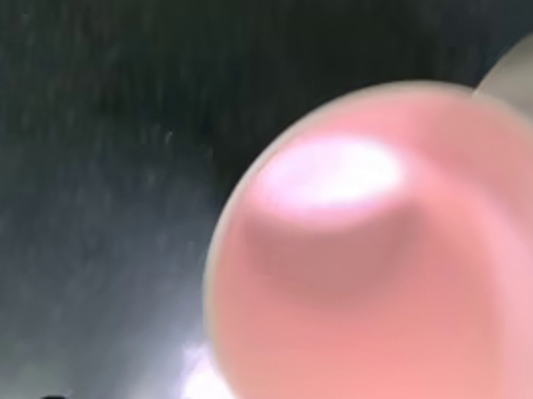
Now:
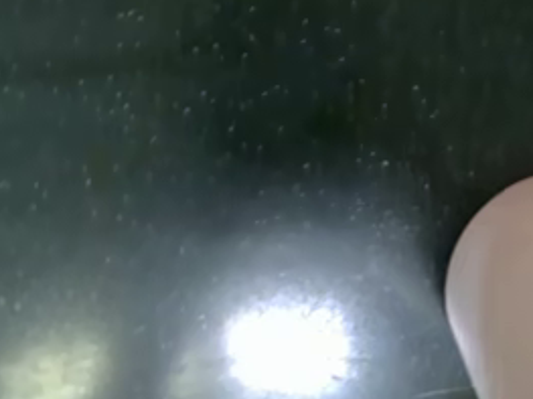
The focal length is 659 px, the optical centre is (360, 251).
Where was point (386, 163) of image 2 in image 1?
[167, 137]
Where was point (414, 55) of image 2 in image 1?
[178, 43]
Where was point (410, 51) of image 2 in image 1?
[174, 40]
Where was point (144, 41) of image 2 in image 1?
out of view
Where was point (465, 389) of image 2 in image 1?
hidden
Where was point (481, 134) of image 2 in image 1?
[249, 103]
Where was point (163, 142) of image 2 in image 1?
out of view
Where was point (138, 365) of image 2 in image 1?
out of view
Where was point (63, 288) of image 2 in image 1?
out of view
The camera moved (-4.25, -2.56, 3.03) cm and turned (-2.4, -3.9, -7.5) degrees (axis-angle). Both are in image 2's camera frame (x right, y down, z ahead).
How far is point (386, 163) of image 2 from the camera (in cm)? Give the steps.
Same point in image 1: (167, 137)
Lens distortion: small
Without the rotation = (167, 137) rotated by (2.4, 3.9, 7.5) degrees = (231, 89)
Disparity in x = 231 - 386 = -155 px
Pixels from centre = 231 - 360 = -129 px
Depth = (focal length · move right - pixels from centre · move ahead) / disparity = (659 · (-4.25) - (-129) · 3.03) / (-155) = (-2800.75 - (-390.87)) / (-155) = -2409.88 / (-155) = 15.5 cm
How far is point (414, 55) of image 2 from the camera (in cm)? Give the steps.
Same point in image 1: (178, 43)
Lens distortion: small
Without the rotation = (178, 43) rotated by (2.4, 3.9, 7.5) degrees = (253, -4)
Disparity in x = 253 - 414 = -161 px
Pixels from centre = 253 - 360 = -107 px
Depth = (focal length · move right - pixels from centre · move ahead) / disparity = (659 · (-4.25) - (-107) · 3.03) / (-161) = (-2800.75 - (-324.21)) / (-161) = -2476.54 / (-161) = 15.4 cm
